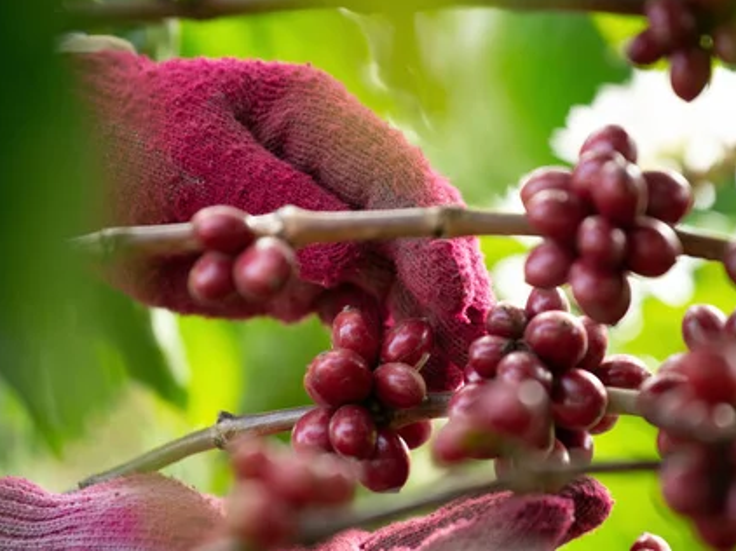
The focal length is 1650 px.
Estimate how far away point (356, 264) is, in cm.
48.3
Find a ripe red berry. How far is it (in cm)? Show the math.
Pixel: (620, 192)
Edges: (613, 222), (625, 161)
Size in pixels = √((625 − 613)² + (222 − 161)²) = 62 px
True size ≈ 1.3 cm
Distance = focal length × true size ÷ size in pixels = 1650 × 1.3 ÷ 62 = 34.6 cm
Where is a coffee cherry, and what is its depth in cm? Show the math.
Pixel: (339, 379)
Edges: (304, 380), (370, 375)
Size in pixels = √((370 − 304)² + (380 − 375)²) = 66 px
True size ≈ 1.6 cm
Distance = focal length × true size ÷ size in pixels = 1650 × 1.6 ÷ 66 = 40.0 cm
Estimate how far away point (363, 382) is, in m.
0.400
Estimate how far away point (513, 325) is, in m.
0.393
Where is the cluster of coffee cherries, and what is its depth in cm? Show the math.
Pixel: (536, 387)
Edges: (442, 462), (606, 330)
Size in pixels = √((606 − 442)² + (462 − 330)²) = 211 px
True size ≈ 4.7 cm
Distance = focal length × true size ÷ size in pixels = 1650 × 4.7 ÷ 211 = 36.8 cm
